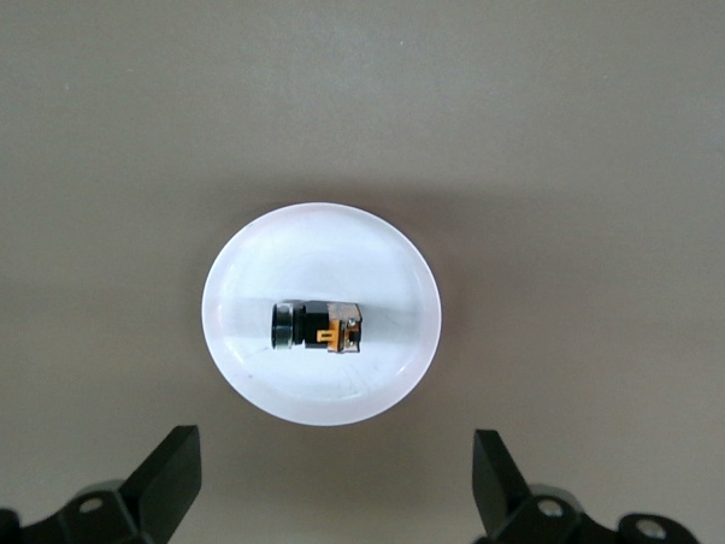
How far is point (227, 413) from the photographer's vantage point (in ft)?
1.337

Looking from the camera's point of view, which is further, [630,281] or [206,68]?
[630,281]

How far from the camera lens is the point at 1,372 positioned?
1.312 ft

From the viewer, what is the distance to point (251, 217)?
361 mm

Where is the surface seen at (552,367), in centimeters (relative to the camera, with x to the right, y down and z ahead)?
(16.0, 8.1, 39.0)

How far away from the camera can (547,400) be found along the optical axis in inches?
15.68

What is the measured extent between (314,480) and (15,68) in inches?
15.90

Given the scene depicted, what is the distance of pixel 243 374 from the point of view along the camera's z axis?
38.7cm

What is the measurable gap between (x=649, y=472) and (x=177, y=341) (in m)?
0.435

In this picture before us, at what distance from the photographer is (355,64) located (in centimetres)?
33.0

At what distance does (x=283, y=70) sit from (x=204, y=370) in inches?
9.79

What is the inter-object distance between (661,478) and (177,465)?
1.485 ft

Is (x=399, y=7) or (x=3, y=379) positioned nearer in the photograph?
(x=399, y=7)

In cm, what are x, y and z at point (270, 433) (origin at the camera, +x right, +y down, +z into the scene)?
(-8.1, 14.3, 41.2)

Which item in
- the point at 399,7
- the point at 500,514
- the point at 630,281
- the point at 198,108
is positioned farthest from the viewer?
the point at 630,281

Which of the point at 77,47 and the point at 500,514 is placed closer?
the point at 500,514

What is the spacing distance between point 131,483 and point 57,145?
12.71 inches

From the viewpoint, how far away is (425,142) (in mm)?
343

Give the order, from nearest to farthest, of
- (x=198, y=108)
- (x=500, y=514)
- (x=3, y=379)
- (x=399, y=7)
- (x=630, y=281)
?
(x=500, y=514) → (x=399, y=7) → (x=198, y=108) → (x=630, y=281) → (x=3, y=379)

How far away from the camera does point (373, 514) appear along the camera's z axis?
1.421ft

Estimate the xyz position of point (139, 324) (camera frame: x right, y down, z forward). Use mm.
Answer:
(-184, 43, 386)

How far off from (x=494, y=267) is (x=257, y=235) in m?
0.186

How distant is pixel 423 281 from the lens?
360 mm
